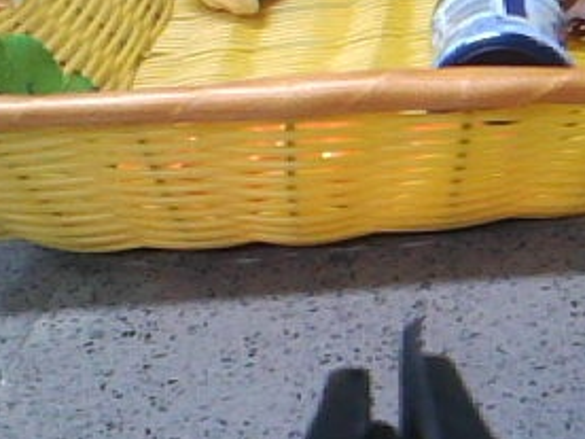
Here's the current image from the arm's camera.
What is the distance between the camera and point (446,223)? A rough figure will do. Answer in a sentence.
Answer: It's about 30 centimetres away.
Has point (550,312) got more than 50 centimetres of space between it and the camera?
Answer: No.
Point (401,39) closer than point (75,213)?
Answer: No.
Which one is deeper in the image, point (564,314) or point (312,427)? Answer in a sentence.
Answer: That would be point (564,314).
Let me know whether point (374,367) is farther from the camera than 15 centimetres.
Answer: Yes.
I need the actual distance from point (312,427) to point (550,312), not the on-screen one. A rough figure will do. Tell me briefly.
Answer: Looks like 18 centimetres.
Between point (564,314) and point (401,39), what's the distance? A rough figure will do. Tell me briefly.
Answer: Approximately 21 centimetres.
